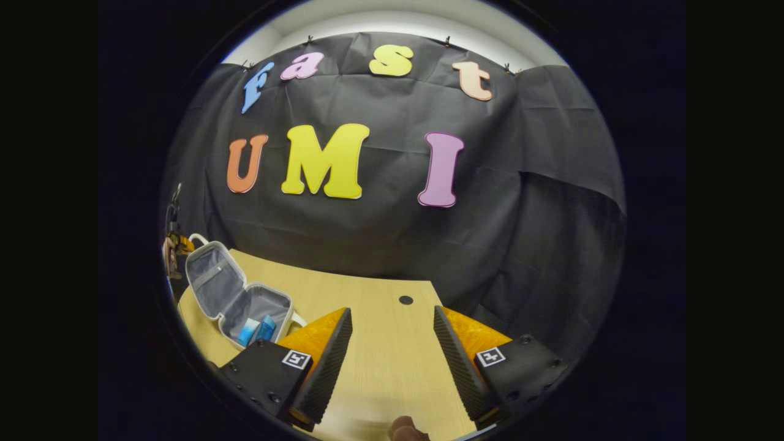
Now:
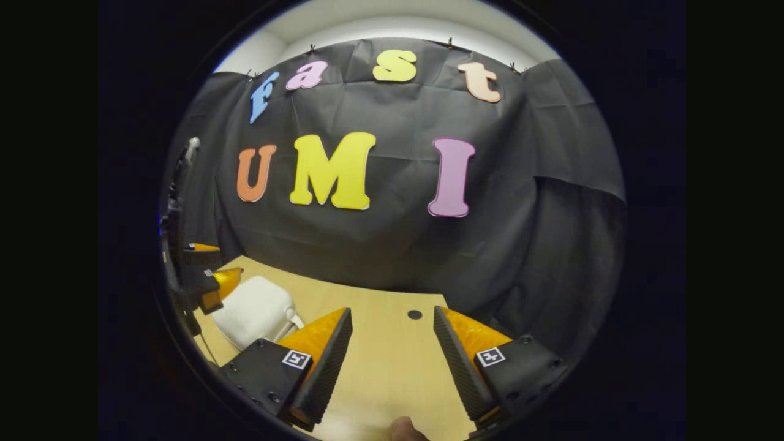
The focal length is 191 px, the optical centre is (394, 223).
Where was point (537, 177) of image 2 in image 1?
[522, 172]
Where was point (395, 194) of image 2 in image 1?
[386, 184]
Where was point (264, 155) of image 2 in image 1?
[256, 145]
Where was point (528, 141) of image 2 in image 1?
[515, 137]
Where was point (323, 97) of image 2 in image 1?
[318, 88]
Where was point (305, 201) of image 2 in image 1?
[298, 191]
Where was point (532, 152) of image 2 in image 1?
[518, 148]
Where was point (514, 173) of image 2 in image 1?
[499, 167]
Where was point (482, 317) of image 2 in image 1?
[469, 304]
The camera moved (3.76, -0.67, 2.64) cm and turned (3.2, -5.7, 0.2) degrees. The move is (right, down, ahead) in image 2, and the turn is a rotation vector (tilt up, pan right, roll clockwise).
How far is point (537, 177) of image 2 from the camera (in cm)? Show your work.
Same point in image 1: (522, 172)
Lens distortion: too large to triangulate
Estimated depth ≈ 67.9 cm
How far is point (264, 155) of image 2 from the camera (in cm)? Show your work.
Same point in image 1: (256, 145)
Lens distortion: too large to triangulate
Estimated depth ≈ 68.5 cm
